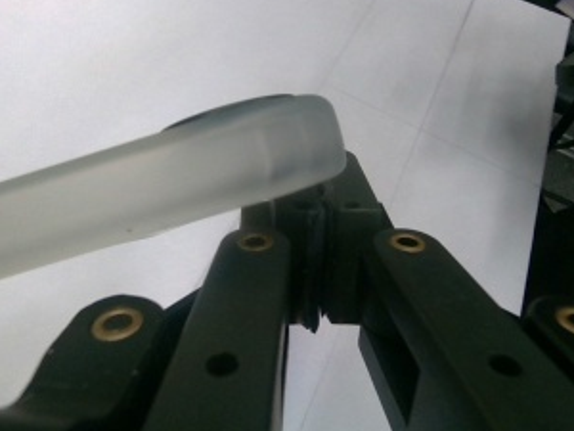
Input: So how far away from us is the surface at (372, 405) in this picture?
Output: 9.5 in.
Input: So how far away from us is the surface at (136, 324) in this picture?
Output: 2.5 in.
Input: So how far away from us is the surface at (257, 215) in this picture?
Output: 3.7 in.
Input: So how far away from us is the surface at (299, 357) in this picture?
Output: 9.7 in.
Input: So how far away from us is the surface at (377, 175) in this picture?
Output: 12.6 in.
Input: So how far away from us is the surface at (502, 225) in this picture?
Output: 12.6 in.
